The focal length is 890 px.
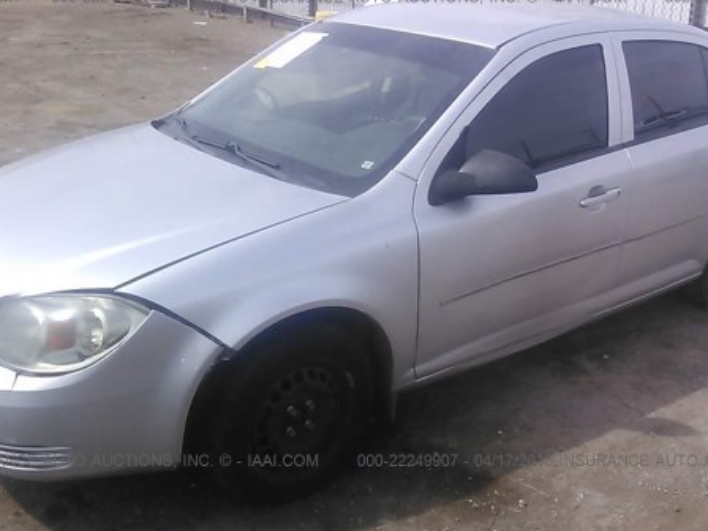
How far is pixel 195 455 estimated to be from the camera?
115 inches

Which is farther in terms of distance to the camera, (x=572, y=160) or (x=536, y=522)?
(x=572, y=160)

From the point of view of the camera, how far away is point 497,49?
3.63 meters

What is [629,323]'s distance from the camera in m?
4.85

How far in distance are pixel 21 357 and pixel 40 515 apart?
71cm

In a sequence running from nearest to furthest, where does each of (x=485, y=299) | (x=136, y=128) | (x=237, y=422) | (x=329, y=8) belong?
1. (x=237, y=422)
2. (x=485, y=299)
3. (x=136, y=128)
4. (x=329, y=8)

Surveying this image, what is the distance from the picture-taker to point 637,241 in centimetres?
411

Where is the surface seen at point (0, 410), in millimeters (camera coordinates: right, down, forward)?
(-1059, 434, 2653)

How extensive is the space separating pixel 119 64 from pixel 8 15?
33.2ft

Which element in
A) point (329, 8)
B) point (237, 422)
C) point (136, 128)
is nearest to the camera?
point (237, 422)

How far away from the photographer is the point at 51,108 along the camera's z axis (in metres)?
9.98

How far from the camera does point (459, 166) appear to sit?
336 cm

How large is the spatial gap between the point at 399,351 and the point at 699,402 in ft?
5.33

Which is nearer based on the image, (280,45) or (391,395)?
(391,395)

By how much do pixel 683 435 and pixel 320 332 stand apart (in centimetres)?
175

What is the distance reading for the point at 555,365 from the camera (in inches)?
170

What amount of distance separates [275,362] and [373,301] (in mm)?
429

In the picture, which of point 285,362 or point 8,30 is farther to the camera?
point 8,30

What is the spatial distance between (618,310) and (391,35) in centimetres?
168

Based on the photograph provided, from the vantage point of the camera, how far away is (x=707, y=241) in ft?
15.1

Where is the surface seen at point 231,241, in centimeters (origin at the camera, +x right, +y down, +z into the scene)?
(-40, -8, 289)

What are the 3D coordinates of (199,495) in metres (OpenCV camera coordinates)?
(-0.56, 0.84, 3.22)

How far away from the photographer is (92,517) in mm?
3084
